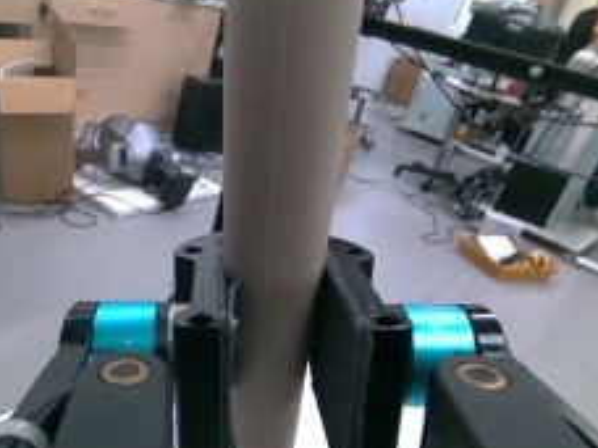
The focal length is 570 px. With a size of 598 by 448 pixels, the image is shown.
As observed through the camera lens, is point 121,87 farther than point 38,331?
Yes

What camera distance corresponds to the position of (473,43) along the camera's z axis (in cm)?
122.1

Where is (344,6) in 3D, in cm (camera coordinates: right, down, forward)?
(0.5, -2.7, 7.4)

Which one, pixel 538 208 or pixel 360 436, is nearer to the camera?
pixel 360 436

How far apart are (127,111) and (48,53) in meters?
0.802

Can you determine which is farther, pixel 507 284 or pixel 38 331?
pixel 507 284

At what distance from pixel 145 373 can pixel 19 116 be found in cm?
227.7

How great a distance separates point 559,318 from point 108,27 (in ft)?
8.444

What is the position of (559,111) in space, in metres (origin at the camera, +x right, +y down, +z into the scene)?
(1.571, -0.683, 3.799)

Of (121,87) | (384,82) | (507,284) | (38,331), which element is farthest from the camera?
(384,82)

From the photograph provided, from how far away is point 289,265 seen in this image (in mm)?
88

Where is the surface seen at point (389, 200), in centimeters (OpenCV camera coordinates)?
(53.7, -14.0, 363.6)

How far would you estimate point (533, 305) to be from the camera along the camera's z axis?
8.947 ft

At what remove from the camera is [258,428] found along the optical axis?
10.6 centimetres

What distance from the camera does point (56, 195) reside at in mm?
2329

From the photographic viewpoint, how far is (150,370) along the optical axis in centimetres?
6.9

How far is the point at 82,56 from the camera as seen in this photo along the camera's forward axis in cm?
283.6

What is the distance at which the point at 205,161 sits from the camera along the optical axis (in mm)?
3296

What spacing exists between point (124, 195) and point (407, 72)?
174.75 inches

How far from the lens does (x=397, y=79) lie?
633.4 centimetres

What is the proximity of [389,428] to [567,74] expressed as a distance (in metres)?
1.210

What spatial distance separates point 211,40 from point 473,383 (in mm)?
3744

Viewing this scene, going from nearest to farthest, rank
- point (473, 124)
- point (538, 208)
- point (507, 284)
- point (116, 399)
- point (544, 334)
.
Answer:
1. point (116, 399)
2. point (544, 334)
3. point (507, 284)
4. point (538, 208)
5. point (473, 124)
